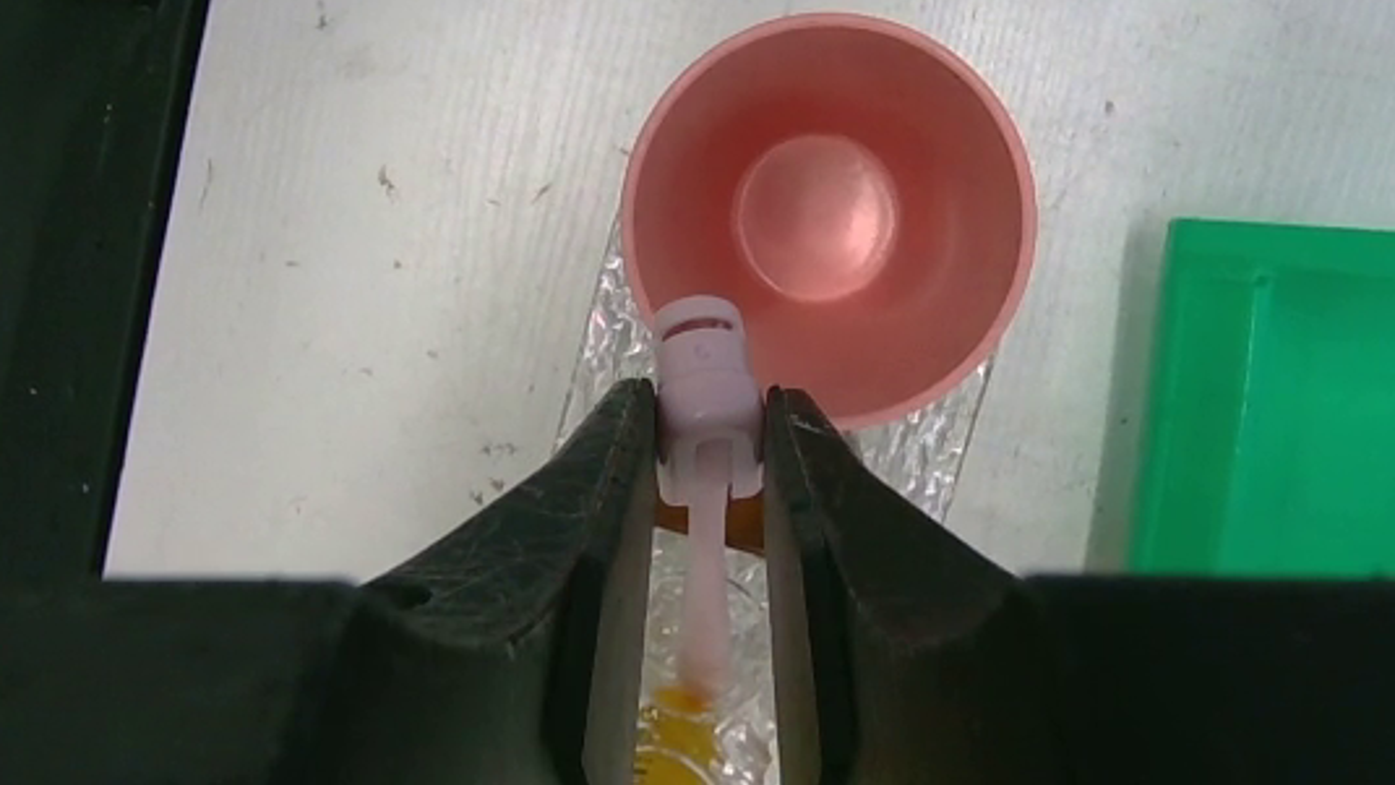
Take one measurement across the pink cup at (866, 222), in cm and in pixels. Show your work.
Actual size ≈ 7.7 cm
Edge pixels: (658, 107), (1016, 305)
Size in the image = √((1016 - 658)² + (305 - 107)²) = 409 px
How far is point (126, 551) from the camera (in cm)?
32.6
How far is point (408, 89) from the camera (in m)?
0.308
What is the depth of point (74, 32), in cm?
31.4
